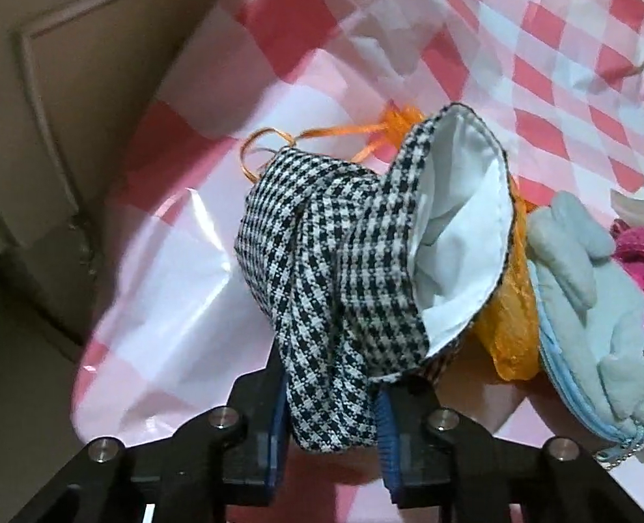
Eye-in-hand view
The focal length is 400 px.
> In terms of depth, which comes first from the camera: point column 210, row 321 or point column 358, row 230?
Point column 358, row 230
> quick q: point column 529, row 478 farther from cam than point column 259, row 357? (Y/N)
N
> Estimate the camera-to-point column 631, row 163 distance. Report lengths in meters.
Roughly 0.324 m
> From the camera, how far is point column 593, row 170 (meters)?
Roughly 0.292 m
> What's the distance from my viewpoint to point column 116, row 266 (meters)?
Roughly 0.151 m
